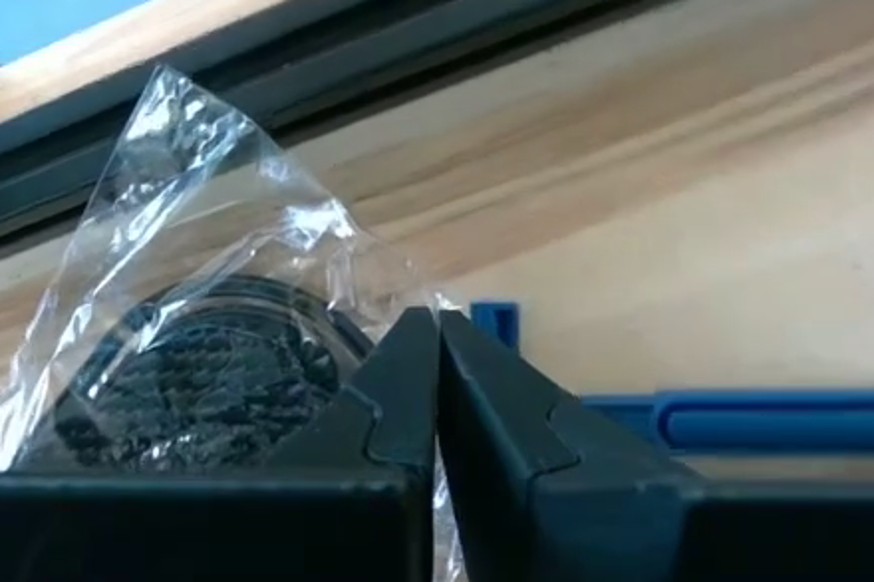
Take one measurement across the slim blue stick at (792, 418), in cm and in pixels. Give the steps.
Real size ≈ 1.0 cm
Edge pixels: (792, 390), (792, 453)
Apparent size = 453 - 390 = 63 px
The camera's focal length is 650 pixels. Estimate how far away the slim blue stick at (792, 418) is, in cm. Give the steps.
Depth = focal length · real size / apparent size = 650 · 1.0 / 63 = 10.3 cm
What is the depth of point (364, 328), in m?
0.12
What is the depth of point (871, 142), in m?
0.11
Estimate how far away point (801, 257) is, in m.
0.11
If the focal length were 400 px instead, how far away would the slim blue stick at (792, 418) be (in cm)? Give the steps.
Depth = focal length · real size / apparent size = 400 · 1.0 / 63 = 6.3 cm
